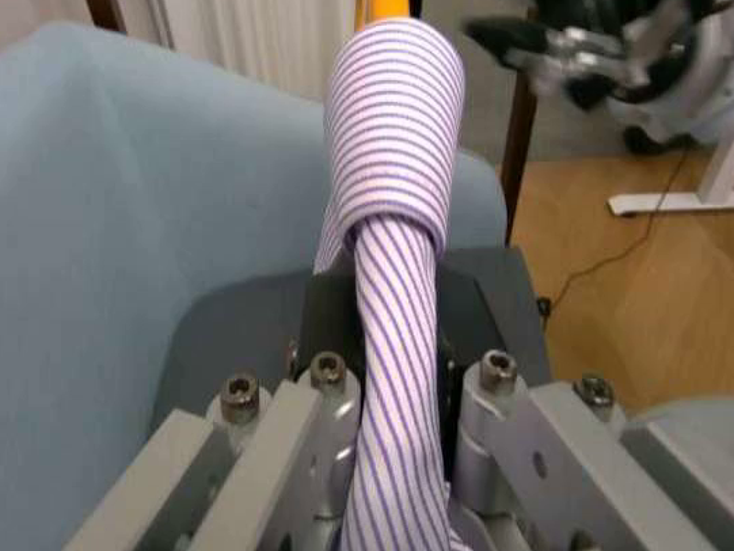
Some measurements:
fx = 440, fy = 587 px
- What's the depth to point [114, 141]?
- ~0.60 meters.
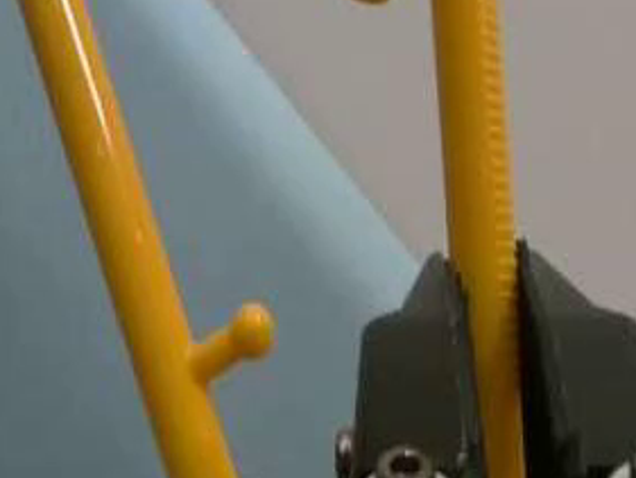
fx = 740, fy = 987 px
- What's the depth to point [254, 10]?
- ~0.69 meters.
